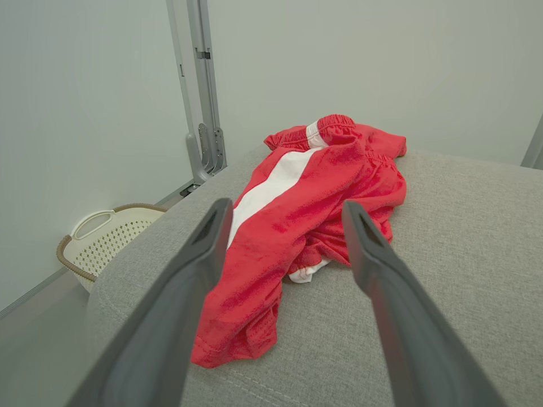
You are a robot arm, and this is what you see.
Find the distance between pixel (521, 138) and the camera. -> 645 millimetres
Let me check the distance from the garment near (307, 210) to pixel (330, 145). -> 93 millimetres
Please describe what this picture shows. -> A crumpled red and white garment lies on a grey surface in front of two gripper fingers, with a pale basket on the floor to the left.
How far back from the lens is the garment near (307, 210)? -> 244 millimetres
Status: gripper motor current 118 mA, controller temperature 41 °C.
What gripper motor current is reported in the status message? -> The reported gripper motor current is 118 mA.
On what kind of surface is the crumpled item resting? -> A grey fabric-covered surface
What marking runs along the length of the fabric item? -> A wide white stripe
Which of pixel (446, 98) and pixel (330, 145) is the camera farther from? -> pixel (446, 98)
